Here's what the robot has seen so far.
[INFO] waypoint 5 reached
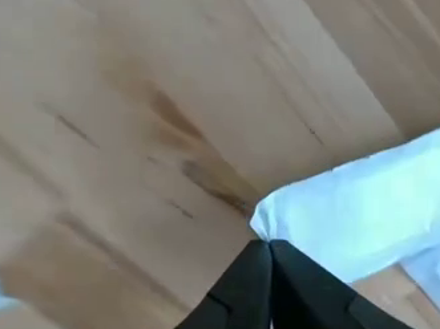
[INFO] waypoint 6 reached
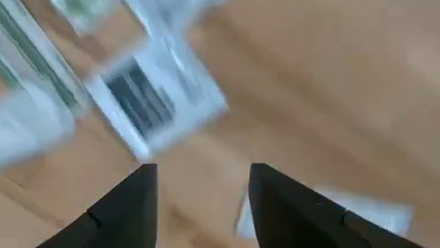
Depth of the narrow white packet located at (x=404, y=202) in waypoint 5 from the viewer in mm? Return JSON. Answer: {"answer_mm": 129}
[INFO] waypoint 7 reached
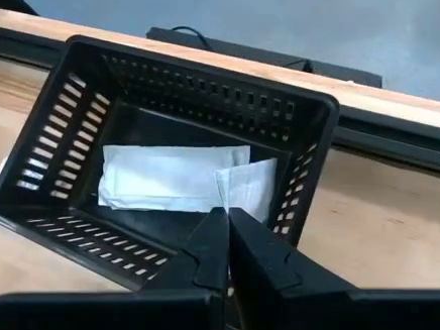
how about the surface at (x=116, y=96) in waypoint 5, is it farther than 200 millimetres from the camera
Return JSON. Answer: {"answer": false}
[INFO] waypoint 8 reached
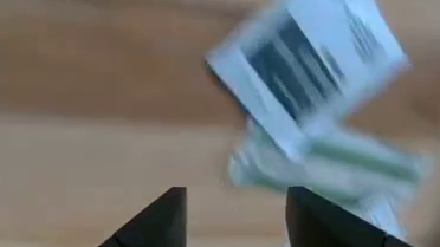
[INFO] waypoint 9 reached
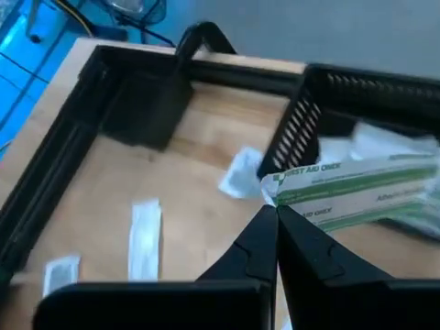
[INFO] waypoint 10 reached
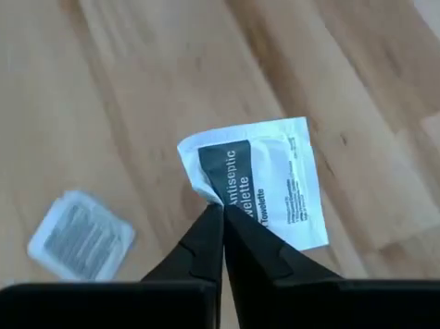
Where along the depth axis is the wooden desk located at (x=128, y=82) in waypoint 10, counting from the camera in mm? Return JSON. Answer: {"answer_mm": 187}
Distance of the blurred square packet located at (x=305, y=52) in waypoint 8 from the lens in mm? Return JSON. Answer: {"answer_mm": 134}
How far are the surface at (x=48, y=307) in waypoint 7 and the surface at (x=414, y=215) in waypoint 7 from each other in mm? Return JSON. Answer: {"answer_mm": 183}
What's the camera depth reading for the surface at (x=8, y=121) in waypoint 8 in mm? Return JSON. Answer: {"answer_mm": 119}
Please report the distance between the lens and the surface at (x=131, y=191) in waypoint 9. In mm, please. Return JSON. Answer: {"answer_mm": 350}
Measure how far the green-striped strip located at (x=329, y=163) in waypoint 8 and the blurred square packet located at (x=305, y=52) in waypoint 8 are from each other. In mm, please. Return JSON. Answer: {"answer_mm": 50}
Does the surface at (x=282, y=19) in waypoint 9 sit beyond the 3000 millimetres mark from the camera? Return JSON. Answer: {"answer": false}
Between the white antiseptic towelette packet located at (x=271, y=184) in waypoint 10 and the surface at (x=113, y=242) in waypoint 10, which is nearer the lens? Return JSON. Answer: {"answer": "white antiseptic towelette packet located at (x=271, y=184) in waypoint 10"}
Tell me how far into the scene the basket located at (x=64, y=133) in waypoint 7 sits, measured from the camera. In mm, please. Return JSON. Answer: {"answer_mm": 190}
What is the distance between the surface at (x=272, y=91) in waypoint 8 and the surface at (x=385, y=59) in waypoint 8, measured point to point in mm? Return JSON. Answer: {"answer_mm": 44}
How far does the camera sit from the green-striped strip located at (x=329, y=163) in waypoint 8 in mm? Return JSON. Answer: {"answer_mm": 159}
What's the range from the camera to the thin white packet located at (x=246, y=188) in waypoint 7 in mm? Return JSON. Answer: {"answer_mm": 180}
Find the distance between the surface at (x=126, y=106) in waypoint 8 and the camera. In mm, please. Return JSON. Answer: {"answer_mm": 127}
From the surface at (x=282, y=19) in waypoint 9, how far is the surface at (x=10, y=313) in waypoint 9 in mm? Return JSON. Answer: {"answer_mm": 1325}
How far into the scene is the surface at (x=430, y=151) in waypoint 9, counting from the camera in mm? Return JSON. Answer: {"answer_mm": 210}
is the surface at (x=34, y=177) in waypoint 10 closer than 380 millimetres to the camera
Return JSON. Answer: {"answer": true}
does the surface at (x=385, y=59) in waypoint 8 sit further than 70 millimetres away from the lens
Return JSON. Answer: {"answer": true}
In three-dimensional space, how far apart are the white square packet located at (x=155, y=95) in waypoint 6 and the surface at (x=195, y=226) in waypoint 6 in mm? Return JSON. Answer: {"answer_mm": 76}
